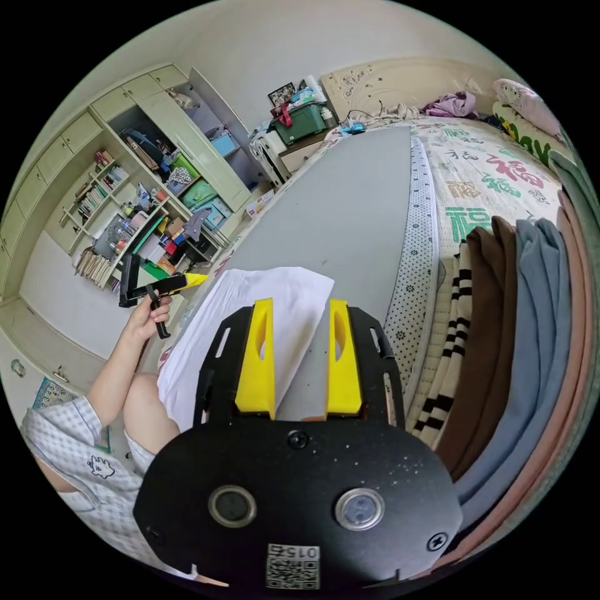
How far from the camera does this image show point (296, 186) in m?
0.86

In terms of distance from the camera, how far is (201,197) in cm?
252.0

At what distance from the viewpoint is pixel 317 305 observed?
375mm

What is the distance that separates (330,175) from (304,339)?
0.84 meters

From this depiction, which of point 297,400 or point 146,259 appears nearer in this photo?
point 297,400

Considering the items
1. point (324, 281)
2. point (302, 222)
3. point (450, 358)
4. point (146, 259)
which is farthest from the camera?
point (146, 259)

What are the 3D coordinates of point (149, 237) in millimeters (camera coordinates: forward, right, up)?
(2325, -2587, 1199)

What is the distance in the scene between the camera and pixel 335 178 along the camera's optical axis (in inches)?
27.43

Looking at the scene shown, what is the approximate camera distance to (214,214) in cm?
283.8

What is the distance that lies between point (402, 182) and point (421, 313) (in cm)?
51.3

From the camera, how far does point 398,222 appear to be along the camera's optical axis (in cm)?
39.0

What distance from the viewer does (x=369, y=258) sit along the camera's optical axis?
0.38 m

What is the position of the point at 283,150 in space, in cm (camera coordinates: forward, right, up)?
(208.0, -19.7, 235.0)

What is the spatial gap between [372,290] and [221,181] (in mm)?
3553

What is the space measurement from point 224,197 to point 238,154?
1136 millimetres

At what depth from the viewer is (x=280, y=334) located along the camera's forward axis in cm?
37.8

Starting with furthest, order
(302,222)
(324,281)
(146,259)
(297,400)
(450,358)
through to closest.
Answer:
(146,259), (302,222), (324,281), (297,400), (450,358)

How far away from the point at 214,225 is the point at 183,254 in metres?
0.82

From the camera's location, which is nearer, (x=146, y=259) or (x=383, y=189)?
(x=383, y=189)

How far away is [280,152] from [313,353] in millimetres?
2984

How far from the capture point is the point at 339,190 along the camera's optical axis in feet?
2.01

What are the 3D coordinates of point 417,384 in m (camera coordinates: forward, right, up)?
(0.223, 0.190, -0.125)

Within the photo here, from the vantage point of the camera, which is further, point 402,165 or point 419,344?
point 402,165
